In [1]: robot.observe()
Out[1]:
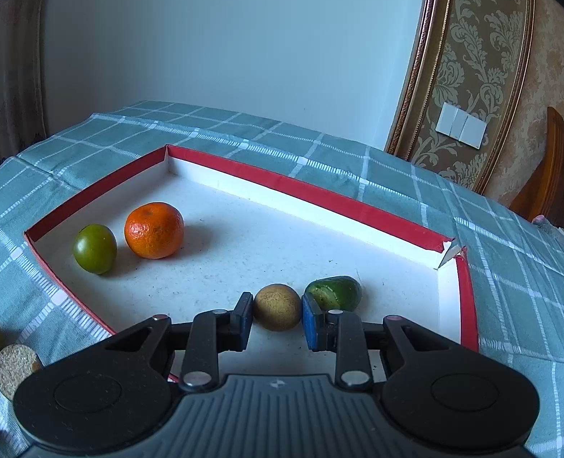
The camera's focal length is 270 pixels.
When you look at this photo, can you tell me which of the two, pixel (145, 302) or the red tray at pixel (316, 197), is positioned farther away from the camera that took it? The red tray at pixel (316, 197)
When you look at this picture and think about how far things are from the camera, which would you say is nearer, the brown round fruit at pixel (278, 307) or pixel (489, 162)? The brown round fruit at pixel (278, 307)
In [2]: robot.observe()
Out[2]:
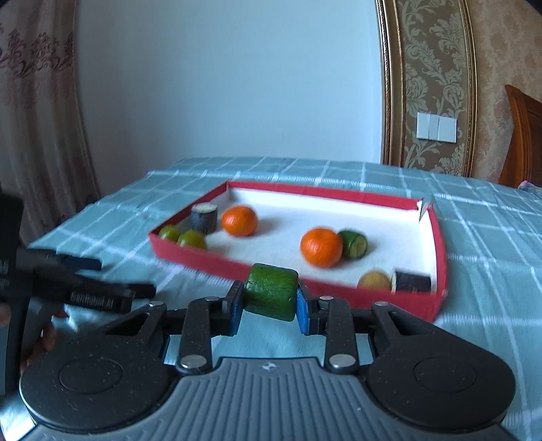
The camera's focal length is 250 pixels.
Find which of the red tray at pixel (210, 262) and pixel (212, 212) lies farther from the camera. Pixel (212, 212)
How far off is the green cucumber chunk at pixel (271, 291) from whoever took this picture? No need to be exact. About 128 mm
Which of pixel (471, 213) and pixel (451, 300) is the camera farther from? Pixel (471, 213)
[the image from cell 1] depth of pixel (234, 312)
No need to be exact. About 104 mm
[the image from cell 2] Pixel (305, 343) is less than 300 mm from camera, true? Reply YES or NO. YES
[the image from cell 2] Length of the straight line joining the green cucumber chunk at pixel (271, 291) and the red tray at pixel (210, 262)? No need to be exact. About 134 mm
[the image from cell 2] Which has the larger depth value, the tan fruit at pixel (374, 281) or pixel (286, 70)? Pixel (286, 70)
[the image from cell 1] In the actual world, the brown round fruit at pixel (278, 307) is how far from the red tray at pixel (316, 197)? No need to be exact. About 144 mm
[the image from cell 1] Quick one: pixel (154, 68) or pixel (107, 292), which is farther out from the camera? Pixel (154, 68)
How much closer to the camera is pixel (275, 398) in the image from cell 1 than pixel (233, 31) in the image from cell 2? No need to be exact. 643 mm
